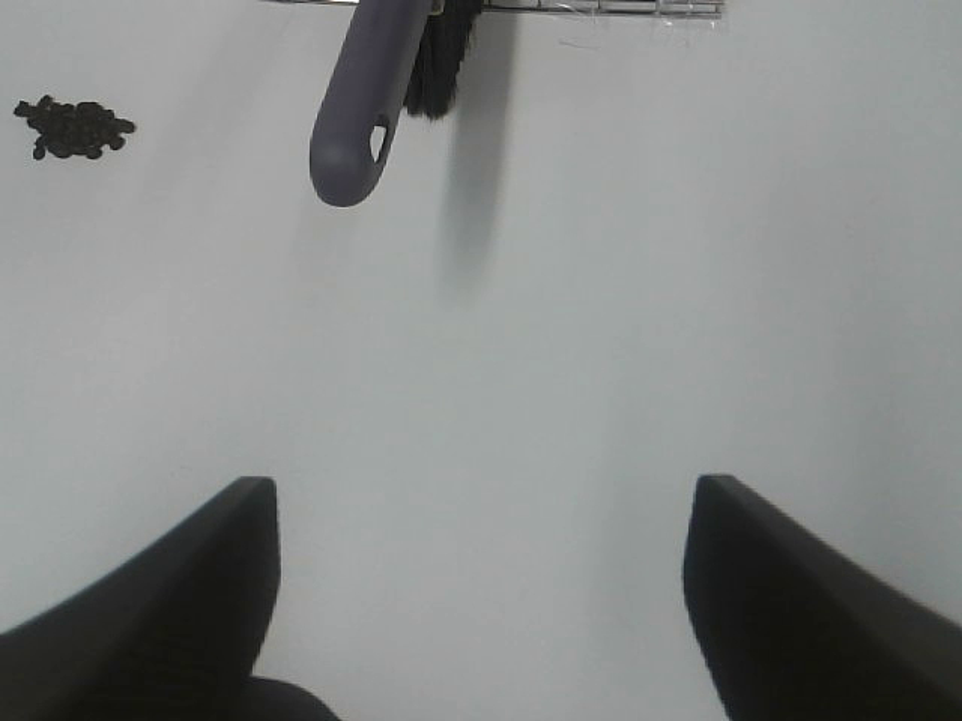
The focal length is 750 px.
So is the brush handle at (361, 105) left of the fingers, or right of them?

I'd say left.

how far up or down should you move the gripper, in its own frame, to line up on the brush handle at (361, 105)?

About 50mm up.

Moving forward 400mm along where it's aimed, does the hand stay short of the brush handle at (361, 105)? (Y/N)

N.

